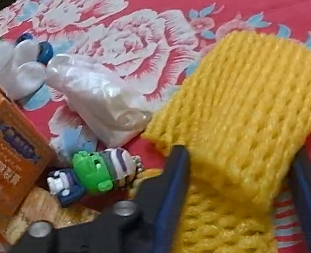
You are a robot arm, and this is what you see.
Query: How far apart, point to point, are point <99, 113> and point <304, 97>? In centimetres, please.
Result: Just about 10.0 centimetres.
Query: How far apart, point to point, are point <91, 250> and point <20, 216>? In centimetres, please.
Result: Just about 9.5 centimetres.
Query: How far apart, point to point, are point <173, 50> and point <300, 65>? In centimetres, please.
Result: Just about 8.8 centimetres.
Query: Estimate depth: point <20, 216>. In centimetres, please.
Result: The camera is 14.5 centimetres from point <20, 216>.
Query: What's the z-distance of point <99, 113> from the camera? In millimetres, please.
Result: Approximately 154 millimetres.
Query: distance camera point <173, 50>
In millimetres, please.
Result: Somewhere near 185 millimetres.
